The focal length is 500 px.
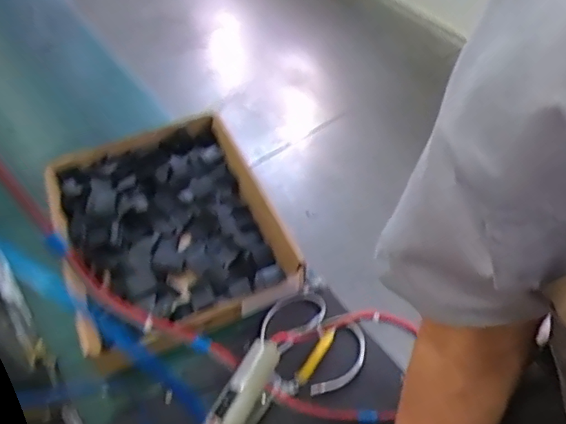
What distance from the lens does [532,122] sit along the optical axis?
0.159 m

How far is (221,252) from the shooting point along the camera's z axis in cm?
62.2

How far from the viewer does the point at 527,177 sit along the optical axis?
0.580 ft

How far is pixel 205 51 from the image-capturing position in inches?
101.07

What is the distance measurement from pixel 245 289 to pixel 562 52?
465mm

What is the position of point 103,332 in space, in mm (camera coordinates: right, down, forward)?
(-187, 125, 521)

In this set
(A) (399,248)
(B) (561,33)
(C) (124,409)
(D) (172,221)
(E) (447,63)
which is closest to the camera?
(B) (561,33)

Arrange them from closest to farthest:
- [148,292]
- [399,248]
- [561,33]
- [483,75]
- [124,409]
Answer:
[561,33], [483,75], [399,248], [124,409], [148,292]

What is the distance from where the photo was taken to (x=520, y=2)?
0.166m

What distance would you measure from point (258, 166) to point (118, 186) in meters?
1.245

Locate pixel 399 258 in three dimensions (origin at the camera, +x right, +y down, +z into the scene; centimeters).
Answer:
(7.2, 2.9, 30.7)

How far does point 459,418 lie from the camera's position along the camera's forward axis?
1.143ft

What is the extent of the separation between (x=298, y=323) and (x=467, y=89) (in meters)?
0.443

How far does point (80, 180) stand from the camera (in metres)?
0.690

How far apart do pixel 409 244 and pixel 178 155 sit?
1.577ft

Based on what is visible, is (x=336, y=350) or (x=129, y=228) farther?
(x=129, y=228)

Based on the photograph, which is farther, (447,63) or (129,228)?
(447,63)

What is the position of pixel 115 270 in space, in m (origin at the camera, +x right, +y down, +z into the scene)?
(-0.208, 0.072, 0.619)

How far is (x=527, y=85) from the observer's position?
0.521 ft

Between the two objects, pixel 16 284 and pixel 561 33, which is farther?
pixel 16 284

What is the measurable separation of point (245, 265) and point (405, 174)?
159.0 cm

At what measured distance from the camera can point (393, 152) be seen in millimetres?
2111

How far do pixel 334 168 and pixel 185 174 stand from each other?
1352 millimetres
